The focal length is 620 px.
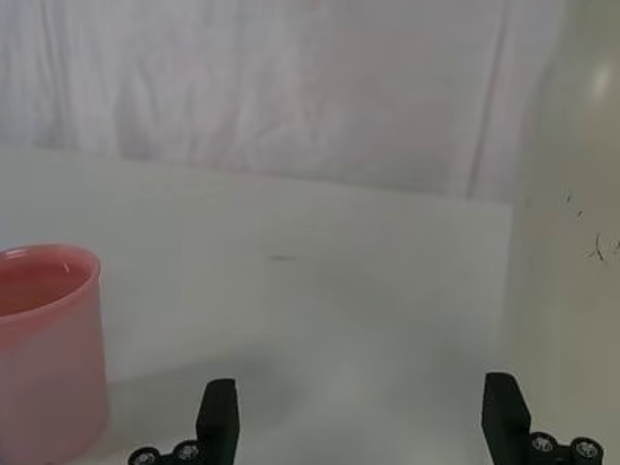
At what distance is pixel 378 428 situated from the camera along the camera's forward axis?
30.3 cm

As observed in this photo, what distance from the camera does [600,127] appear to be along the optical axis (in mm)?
176

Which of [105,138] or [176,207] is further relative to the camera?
[105,138]

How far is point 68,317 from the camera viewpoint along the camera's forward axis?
0.266 meters

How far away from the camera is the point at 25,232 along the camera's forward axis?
543mm

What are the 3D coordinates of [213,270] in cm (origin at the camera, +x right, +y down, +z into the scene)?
(-7.1, 2.7, 46.4)

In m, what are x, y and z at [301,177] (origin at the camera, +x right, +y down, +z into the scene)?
(-0.009, -0.062, 0.687)

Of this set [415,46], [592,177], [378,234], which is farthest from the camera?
[415,46]

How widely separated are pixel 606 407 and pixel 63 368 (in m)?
0.217

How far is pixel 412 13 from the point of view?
567 mm

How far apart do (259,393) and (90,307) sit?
0.103m

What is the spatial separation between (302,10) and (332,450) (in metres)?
0.453

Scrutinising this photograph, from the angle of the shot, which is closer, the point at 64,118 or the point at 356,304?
the point at 356,304

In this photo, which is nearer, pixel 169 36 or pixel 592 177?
pixel 592 177

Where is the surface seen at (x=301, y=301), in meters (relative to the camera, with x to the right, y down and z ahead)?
(-0.005, 0.046, 0.417)

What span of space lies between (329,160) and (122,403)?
0.395 metres

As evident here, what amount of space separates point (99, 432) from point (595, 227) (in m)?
0.245

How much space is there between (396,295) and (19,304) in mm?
228

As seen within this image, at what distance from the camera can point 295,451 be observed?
0.957 feet

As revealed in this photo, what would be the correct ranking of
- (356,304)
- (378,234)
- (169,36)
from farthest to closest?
(169,36)
(378,234)
(356,304)

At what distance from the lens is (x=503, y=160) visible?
59.0 centimetres

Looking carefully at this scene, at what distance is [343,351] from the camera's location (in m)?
0.362

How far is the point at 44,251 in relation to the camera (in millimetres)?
307
